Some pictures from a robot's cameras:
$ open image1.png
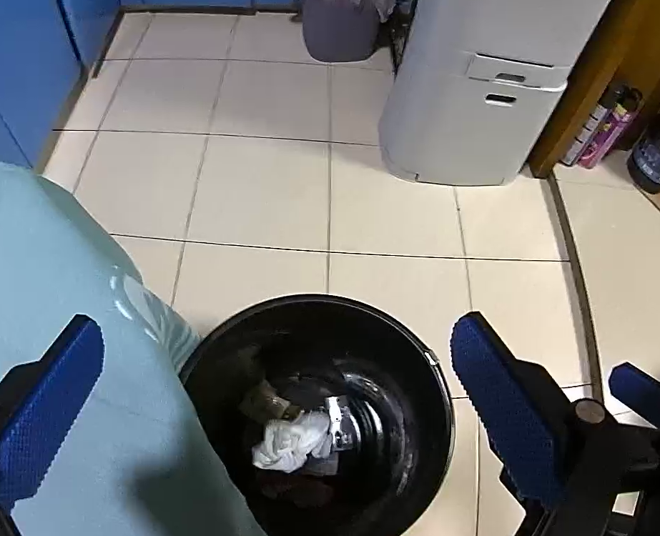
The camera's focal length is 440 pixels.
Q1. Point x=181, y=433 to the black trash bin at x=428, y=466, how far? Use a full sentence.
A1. Point x=181, y=433 and the black trash bin at x=428, y=466 are 9.7 inches apart.

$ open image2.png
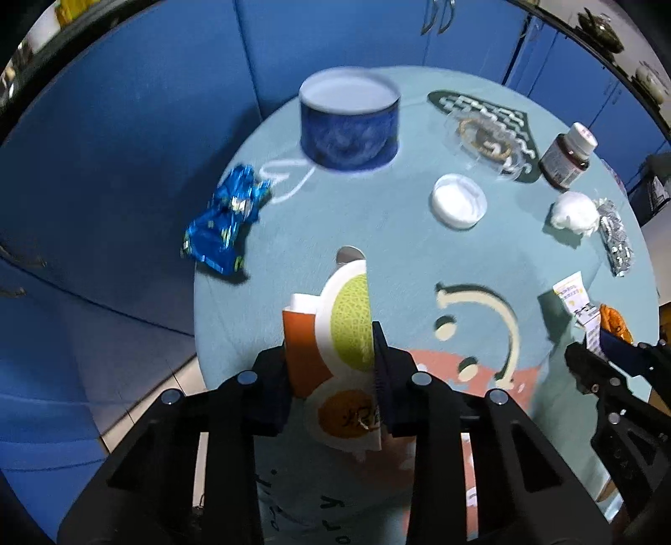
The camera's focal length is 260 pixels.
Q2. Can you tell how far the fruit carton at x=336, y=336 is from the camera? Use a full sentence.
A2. The fruit carton at x=336, y=336 is at a depth of 3.3 inches.

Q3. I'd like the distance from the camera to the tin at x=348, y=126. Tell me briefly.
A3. The depth of the tin at x=348, y=126 is 5.7 inches.

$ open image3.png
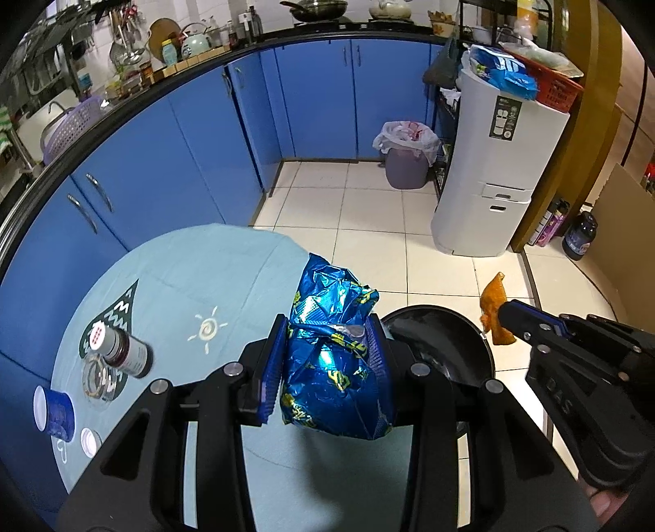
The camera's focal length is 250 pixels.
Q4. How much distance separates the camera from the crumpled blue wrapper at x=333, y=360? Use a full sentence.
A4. Along the camera's viewing axis, the crumpled blue wrapper at x=333, y=360 is 3.7 inches out.

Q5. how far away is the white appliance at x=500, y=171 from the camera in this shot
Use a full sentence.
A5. The image puts the white appliance at x=500, y=171 at a depth of 24.6 inches.

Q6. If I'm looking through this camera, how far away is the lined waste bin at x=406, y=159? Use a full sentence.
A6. From the viewpoint of this photo, the lined waste bin at x=406, y=159 is 43.1 inches away.

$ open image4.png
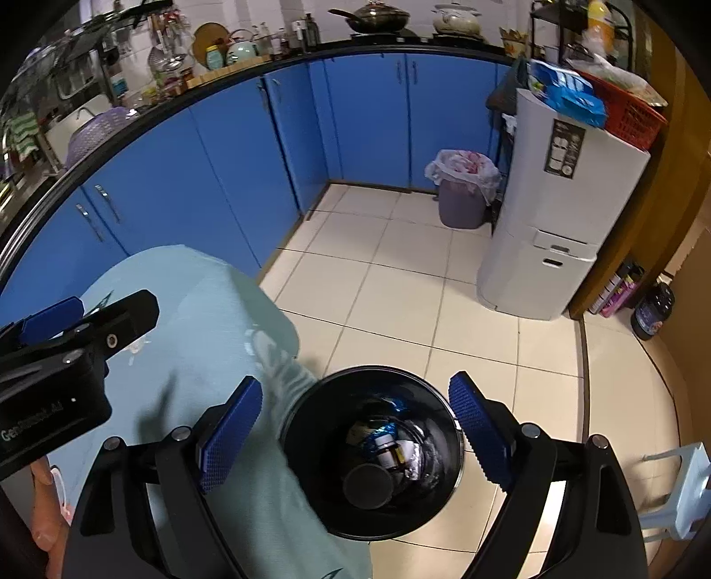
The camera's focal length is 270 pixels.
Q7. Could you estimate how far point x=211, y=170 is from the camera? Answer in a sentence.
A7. The distance from the camera to point x=211, y=170 comes out to 26.9 inches.

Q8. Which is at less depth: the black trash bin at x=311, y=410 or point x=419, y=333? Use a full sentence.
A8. From the camera's viewpoint, the closer of the black trash bin at x=311, y=410 and point x=419, y=333 is the black trash bin at x=311, y=410.

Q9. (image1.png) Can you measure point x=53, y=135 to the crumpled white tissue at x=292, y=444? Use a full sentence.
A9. The vector from point x=53, y=135 to the crumpled white tissue at x=292, y=444 has a length of 38.0 inches.

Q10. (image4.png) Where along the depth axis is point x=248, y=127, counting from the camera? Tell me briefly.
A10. The camera is separated from point x=248, y=127 by 30.0 inches.

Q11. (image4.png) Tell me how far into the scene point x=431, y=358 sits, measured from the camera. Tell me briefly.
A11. The distance from the camera to point x=431, y=358 is 32.3 inches.

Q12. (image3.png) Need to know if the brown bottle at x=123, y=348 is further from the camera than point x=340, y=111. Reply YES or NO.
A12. NO

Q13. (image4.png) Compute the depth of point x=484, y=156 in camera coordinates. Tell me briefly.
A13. The camera is separated from point x=484, y=156 by 39.4 inches.

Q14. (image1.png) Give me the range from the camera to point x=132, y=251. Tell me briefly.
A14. In camera coordinates, point x=132, y=251 has a depth of 33.6 inches.

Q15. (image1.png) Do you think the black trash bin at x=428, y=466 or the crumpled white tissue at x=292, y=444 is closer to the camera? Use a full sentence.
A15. Of the black trash bin at x=428, y=466 and the crumpled white tissue at x=292, y=444, the one in front from the camera's view is the black trash bin.

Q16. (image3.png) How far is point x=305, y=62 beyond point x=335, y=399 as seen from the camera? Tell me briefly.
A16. The range offset of point x=305, y=62 beyond point x=335, y=399 is 33.9 inches.

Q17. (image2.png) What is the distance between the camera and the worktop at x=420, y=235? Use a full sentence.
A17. As far as I can tell, the worktop at x=420, y=235 is 6.3 inches from the camera.

